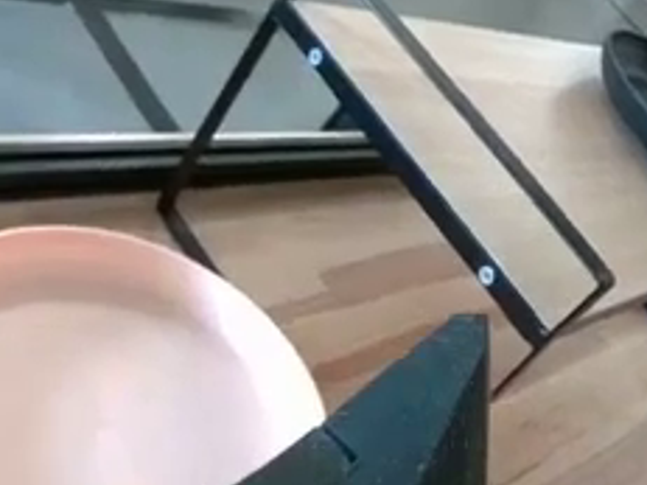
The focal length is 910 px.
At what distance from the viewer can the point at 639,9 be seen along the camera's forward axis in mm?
4251

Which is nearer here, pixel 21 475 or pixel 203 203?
pixel 21 475

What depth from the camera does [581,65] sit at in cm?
60.0

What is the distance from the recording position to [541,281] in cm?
36.5

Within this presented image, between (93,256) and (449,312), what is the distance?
23.5cm

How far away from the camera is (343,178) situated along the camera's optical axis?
25.03 inches

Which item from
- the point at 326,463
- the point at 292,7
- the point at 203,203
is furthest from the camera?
the point at 203,203

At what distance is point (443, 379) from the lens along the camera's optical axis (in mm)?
85

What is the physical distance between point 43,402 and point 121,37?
6.272 ft

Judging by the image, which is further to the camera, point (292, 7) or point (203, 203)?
point (203, 203)

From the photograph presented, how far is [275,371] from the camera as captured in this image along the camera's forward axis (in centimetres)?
45.4

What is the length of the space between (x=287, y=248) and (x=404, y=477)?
0.483 meters

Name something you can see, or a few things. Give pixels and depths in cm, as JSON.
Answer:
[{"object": "peach plate", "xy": [82, 374], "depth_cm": 41.7}]

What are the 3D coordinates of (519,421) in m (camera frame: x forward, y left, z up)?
(0.546, -0.120, -0.109)

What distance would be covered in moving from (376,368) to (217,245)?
110mm

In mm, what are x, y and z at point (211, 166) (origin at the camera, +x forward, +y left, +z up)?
(537, 60, 43)

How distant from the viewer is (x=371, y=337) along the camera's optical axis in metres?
0.531

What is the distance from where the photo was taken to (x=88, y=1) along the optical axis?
2.236m
